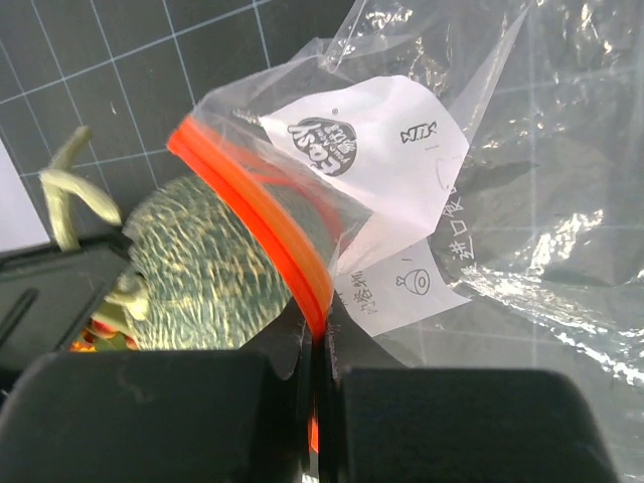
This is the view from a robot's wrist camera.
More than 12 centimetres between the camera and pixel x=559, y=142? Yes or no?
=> Yes.
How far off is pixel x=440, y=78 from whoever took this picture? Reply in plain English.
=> The estimated depth of pixel x=440, y=78 from the camera is 28.8 centimetres.
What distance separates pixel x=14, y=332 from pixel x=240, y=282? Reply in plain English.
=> A string stretched from pixel x=14, y=332 to pixel x=240, y=282 would measure 9.4 centimetres.
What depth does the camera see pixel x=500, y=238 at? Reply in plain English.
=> Looking through the camera, pixel x=500, y=238 is about 32.9 centimetres away.
